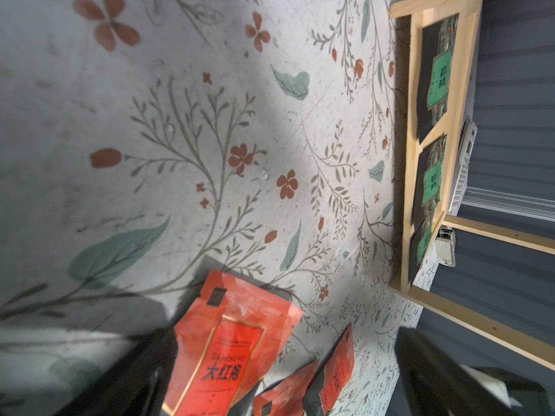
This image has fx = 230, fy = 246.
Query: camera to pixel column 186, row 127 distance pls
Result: 0.089 meters.
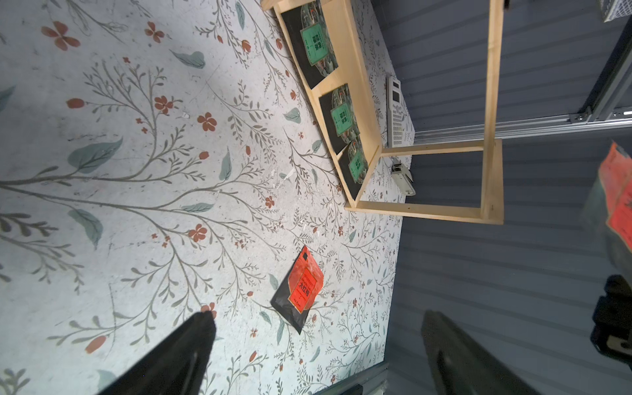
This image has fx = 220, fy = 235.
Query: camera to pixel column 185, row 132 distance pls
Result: 0.192 meters.
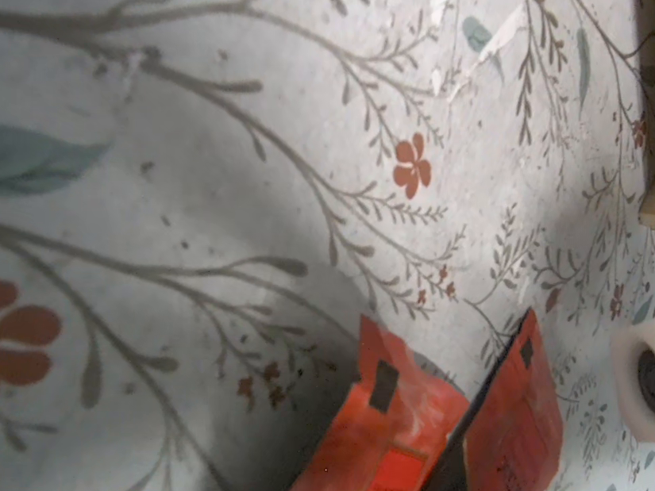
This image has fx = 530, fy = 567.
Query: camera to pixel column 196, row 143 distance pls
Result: 0.088 meters.
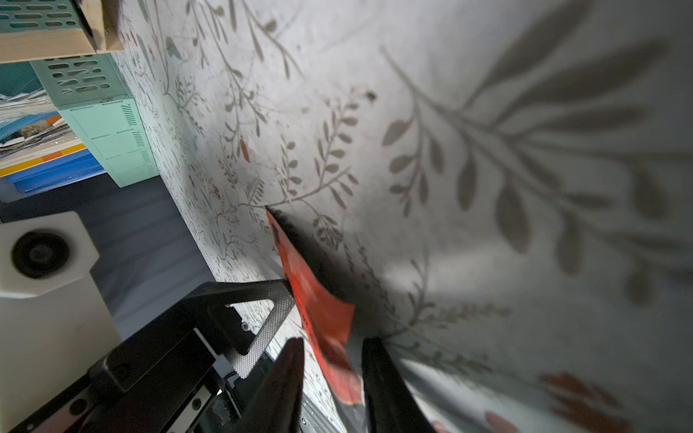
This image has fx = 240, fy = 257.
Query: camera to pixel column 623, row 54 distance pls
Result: 0.025 meters.
